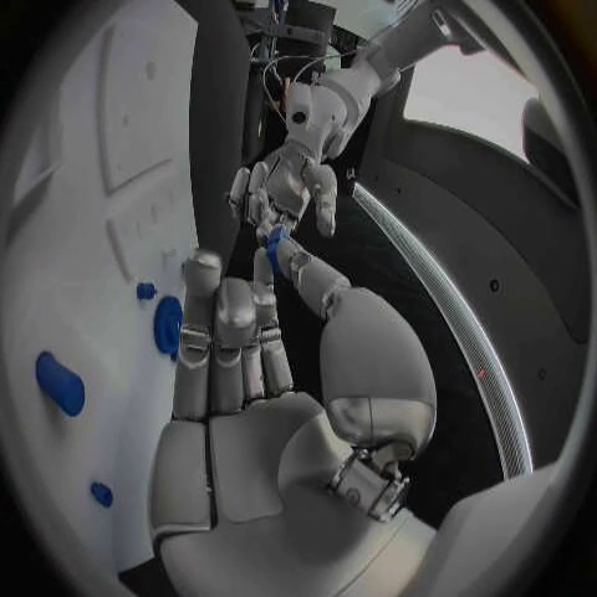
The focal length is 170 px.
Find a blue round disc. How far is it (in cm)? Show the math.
Location: (168, 326)
Edges: (163, 353), (171, 296)
Size in the image = √((171 - 163)² + (353 - 296)²) = 58 px
True size ≈ 6.0 cm
Depth = focal length · true size / size in the image = 170 · 6.0 / 58 = 17.6 cm
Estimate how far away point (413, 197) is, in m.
1.471
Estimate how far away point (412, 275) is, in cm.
148.8
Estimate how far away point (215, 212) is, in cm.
37.3
